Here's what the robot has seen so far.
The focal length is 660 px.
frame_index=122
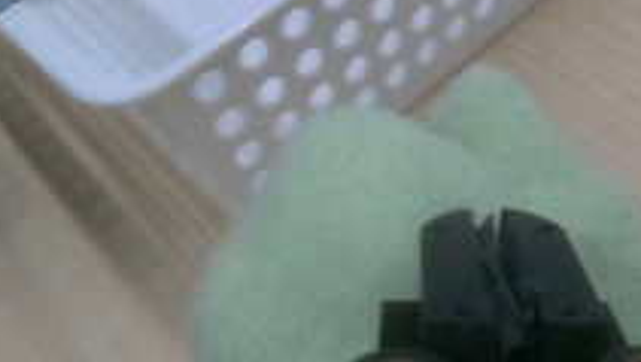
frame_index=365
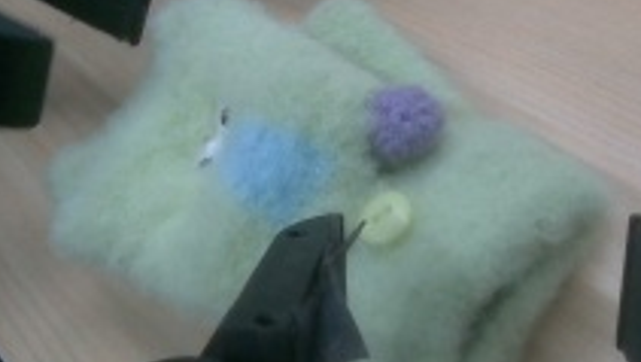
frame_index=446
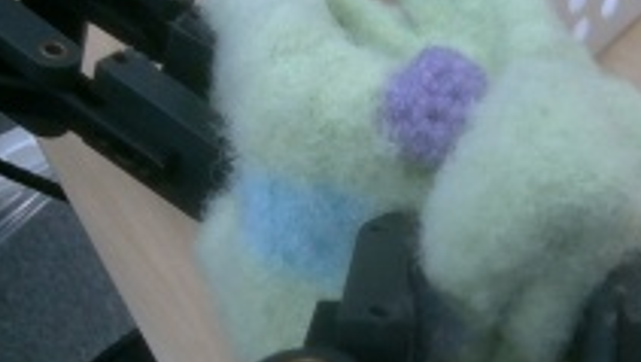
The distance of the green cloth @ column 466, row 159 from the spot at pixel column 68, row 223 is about 49.9in.
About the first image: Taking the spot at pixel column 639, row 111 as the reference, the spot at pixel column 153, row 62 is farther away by 3.3in.
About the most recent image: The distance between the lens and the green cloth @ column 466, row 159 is 3.2in.
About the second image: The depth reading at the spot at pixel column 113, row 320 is 7.5in.
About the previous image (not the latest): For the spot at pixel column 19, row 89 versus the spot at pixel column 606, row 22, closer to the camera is the spot at pixel column 19, row 89.
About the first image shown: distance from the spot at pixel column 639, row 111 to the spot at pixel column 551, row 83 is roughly 1.4in
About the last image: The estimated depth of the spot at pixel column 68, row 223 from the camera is 49.6in.
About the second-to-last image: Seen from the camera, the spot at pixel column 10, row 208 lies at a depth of 9.2in.
